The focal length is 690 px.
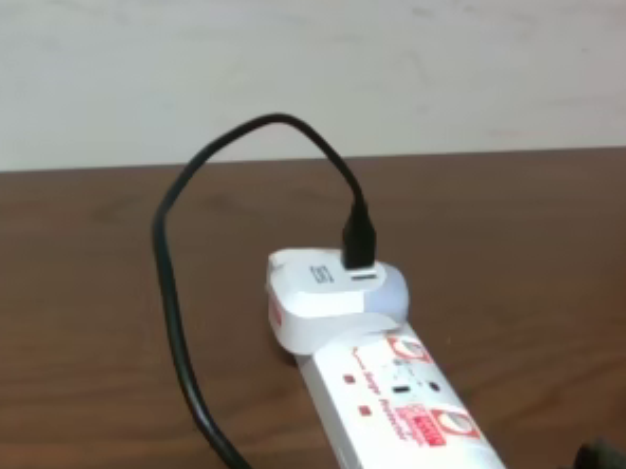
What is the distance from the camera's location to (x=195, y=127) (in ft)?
1.96

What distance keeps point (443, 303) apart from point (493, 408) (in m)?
0.10

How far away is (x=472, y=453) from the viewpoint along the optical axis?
29.4 cm

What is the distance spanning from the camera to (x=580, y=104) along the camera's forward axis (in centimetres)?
69.7

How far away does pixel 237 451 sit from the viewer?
12.36 inches

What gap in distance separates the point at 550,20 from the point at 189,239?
38.3cm

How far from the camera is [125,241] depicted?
1.566 feet

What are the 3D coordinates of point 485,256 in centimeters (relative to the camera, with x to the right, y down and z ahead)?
(11.7, 1.6, 50.4)

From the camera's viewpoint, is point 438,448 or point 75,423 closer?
point 438,448

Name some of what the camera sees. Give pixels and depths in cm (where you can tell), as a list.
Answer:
- charger (206, 417)
- pale wall (125, 17): 53.7 cm
- white adapter (333, 292): 36.6 cm
- socket (404, 427): 30.4 cm

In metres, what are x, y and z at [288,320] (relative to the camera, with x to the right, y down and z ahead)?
(-0.014, 0.045, 0.360)

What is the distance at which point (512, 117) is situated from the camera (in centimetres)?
68.3

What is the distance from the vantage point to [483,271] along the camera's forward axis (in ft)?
1.59

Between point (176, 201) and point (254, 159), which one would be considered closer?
point (176, 201)

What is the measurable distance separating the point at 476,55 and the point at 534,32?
53mm

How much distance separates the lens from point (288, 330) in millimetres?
362

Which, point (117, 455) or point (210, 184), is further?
point (210, 184)

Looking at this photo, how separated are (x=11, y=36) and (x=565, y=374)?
0.45 m
